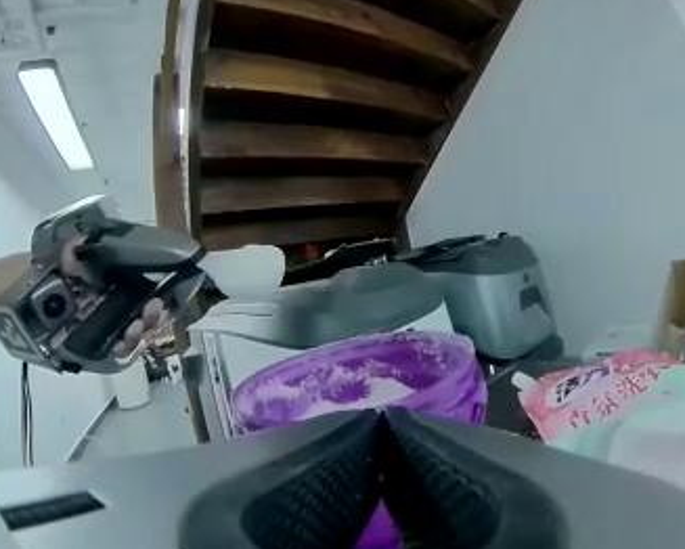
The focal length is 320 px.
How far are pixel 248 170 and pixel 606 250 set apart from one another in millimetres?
1580

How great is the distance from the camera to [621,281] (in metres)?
0.966

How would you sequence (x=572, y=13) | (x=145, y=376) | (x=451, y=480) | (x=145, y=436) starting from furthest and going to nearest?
(x=145, y=376)
(x=145, y=436)
(x=572, y=13)
(x=451, y=480)

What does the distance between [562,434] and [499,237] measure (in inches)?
38.20

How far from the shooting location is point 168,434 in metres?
2.869

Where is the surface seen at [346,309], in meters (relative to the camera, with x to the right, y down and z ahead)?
(0.007, 0.062, 0.564)

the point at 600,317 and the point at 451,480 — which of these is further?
the point at 600,317

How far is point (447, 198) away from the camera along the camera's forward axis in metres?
1.641

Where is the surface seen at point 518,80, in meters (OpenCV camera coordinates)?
(0.770, -0.877, 1.129)

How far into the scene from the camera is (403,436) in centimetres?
8.8

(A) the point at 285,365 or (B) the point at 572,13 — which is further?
(B) the point at 572,13

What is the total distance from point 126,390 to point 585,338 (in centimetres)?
496.4

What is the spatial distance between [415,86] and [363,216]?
0.864 metres

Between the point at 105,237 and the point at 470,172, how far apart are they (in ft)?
5.196

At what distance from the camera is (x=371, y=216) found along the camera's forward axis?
202.8 centimetres

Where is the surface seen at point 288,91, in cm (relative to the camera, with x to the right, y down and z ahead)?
(-21.7, -67.2, 106.8)

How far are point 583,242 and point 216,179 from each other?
1.623 m

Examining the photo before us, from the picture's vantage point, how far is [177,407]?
3.582 meters

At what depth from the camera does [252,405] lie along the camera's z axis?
218 millimetres

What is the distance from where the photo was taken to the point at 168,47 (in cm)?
108.6

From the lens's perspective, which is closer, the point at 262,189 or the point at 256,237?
the point at 262,189

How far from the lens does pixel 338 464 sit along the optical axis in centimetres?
8.0

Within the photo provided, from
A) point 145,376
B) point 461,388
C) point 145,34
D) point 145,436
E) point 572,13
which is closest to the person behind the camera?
point 461,388
